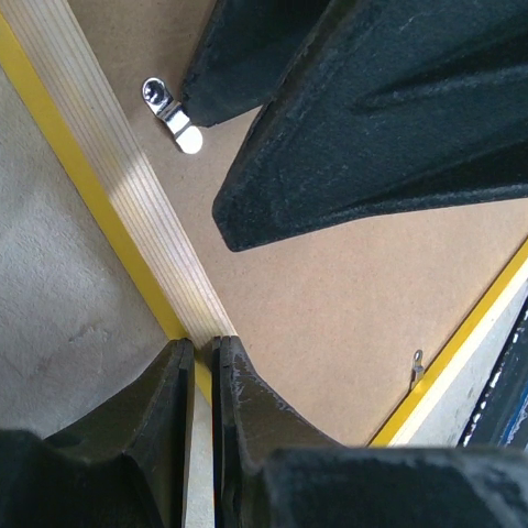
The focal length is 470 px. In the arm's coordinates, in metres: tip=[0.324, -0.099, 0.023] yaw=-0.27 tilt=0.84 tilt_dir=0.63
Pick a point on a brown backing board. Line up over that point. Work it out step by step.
Brown backing board: pixel (354, 294)
Going straight down, the gripper lands at: (180, 334)
Error right in the picture ≈ 0.085 m
Error up in the picture ≈ 0.002 m
Picture right, in the arm's axes = (cos(yaw), sin(yaw)) = (cos(-0.27), sin(-0.27)) = (0.964, -0.267)
Picture up, in the arm's axes = (-sin(yaw), cos(yaw)) = (0.267, 0.964)
Move = error right * picture right + error up * picture up = 0.085 * (0.964, -0.267) + 0.002 * (0.267, 0.964) = (0.082, -0.021) m
New position = tip + move = (0.324, -0.099) + (0.082, -0.021) = (0.406, -0.120) m
Distance to move = sqrt(0.082^2 + (-0.021)^2) = 0.085 m
Already lined up (within 0.02 m)? 0.085 >= 0.02, so no
